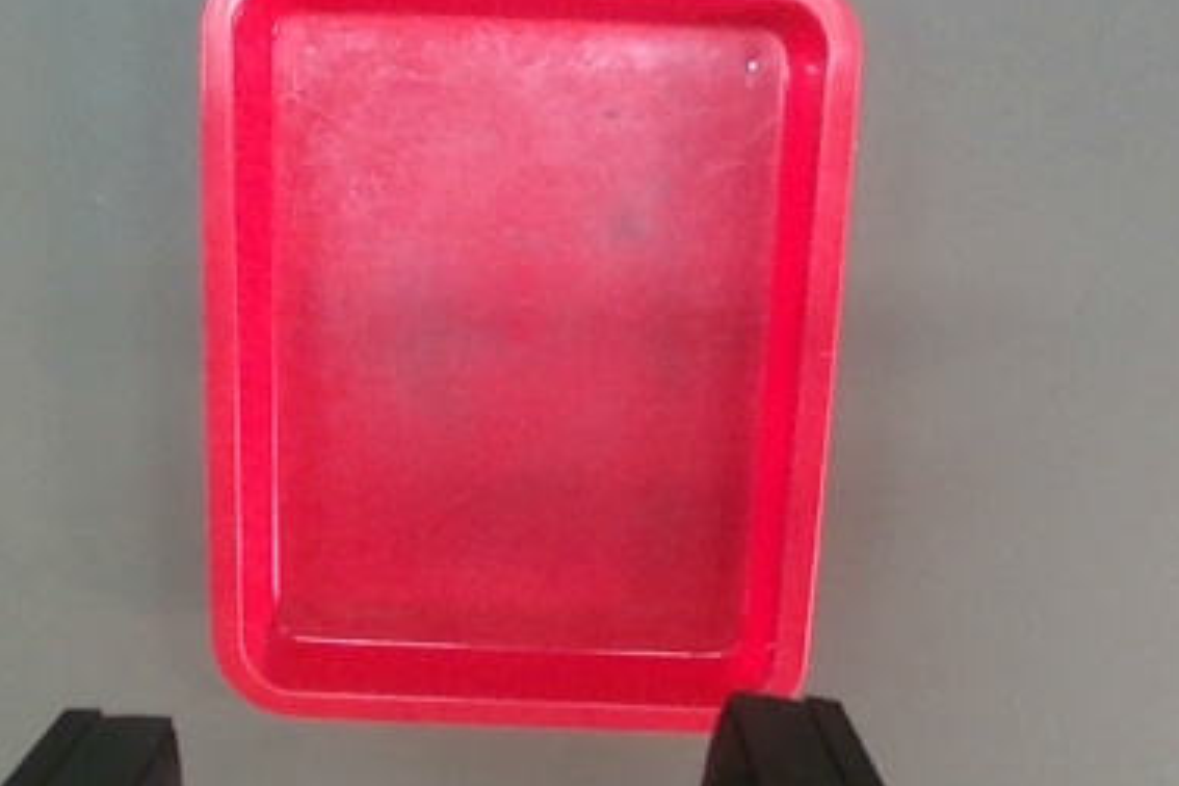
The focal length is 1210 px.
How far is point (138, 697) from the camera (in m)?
0.573
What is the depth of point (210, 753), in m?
0.578
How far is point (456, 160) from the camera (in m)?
0.519
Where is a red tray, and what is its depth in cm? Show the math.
Pixel: (525, 198)
Edge pixels: (209, 329), (832, 350)
Apparent size = sqrt((832 - 209)**2 + (350 - 329)**2) = 623 px
Physical size ~ 26.2 cm
Distance from the camera = focal length * physical size / apparent size = 1210 * 26.2 / 623 = 50.9 cm
